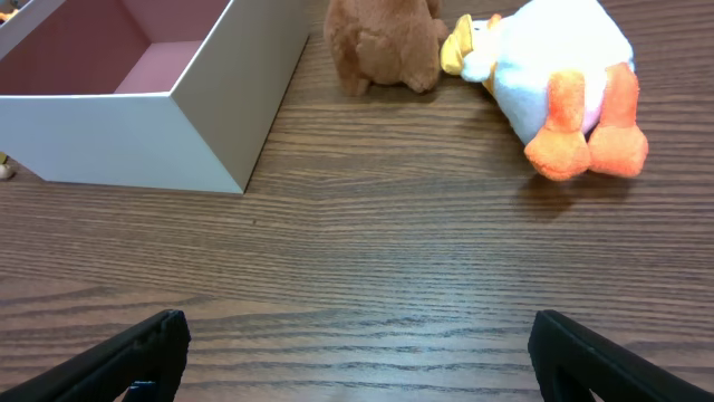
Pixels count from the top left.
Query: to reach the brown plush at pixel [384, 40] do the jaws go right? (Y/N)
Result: Y
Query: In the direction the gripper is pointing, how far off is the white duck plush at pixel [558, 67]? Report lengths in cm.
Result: 12.7 cm
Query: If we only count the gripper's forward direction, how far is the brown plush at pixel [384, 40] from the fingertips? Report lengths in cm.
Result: 19.6 cm
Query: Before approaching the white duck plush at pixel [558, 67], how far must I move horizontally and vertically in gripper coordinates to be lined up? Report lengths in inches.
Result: 4.2 in to the right, then 2.2 in up
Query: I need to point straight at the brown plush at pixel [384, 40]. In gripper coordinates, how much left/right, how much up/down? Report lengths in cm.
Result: 1.9 cm to the right, then 6.7 cm up
